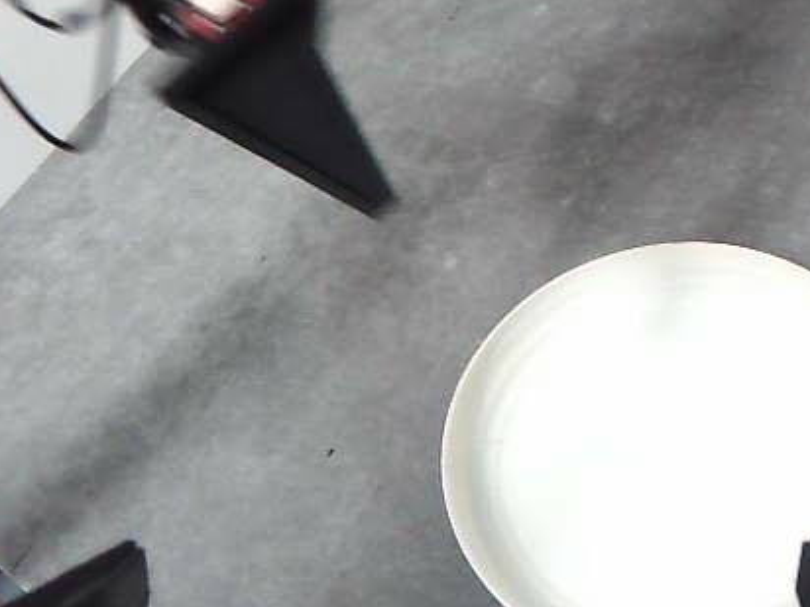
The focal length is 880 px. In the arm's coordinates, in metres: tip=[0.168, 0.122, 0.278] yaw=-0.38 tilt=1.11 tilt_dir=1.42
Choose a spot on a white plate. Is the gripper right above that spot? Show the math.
White plate: pixel (685, 411)
Going straight down, the gripper lands: below the picture
Error right in the picture ≈ -0.002 m
Error up in the picture ≈ 0.186 m
Picture right, in the arm's axes = (cos(yaw), sin(yaw)) = (cos(-0.38), sin(-0.38)) = (0.929, -0.371)
Picture up, in the arm's axes = (-sin(yaw), cos(yaw)) = (0.371, 0.929)
Move = error right × picture right + error up × picture up = -0.002 × (0.929, -0.371) + 0.186 × (0.371, 0.929) = (0.067, 0.174) m
Goal = tip + move = (0.168, 0.122) + (0.067, 0.174) = (0.235, 0.296) m
Distance to move = √(0.067² + 0.174²) = 0.186 m
Lined up (within 0.02 m)? 0.186 ≥ 0.02, so no
